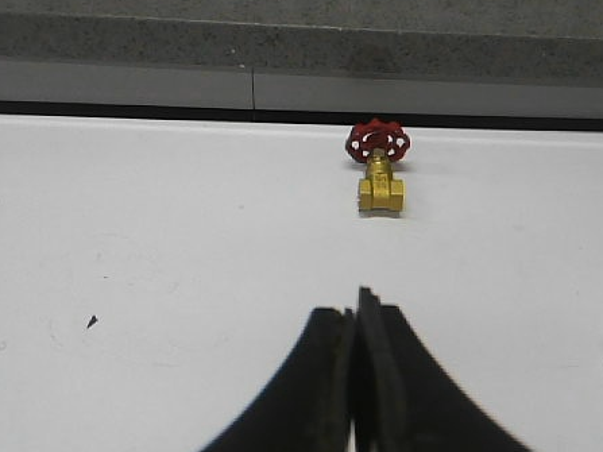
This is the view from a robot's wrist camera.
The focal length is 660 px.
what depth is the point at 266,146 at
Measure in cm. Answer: 57.1 cm.
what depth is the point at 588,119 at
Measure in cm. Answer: 58.6 cm.
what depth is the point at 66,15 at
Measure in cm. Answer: 53.5 cm.
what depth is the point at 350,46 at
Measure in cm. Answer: 53.7 cm.
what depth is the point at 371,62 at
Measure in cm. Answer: 54.6 cm.
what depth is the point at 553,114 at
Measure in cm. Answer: 58.4 cm.
